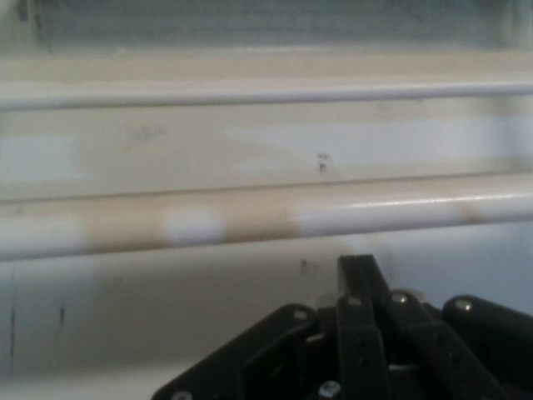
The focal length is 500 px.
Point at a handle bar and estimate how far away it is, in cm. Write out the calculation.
Location: (250, 217)
Endpoints: (264, 188), (268, 239)
Size in pixels = √((268 - 264)² + (239 - 188)²) = 51 px
Real size ≈ 1.8 cm
Distance from the camera = focal length × real size / size in pixels = 500 × 1.8 / 51 = 17.6 cm
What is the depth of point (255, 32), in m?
0.404
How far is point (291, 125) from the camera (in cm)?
36.5
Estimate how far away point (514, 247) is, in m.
0.337
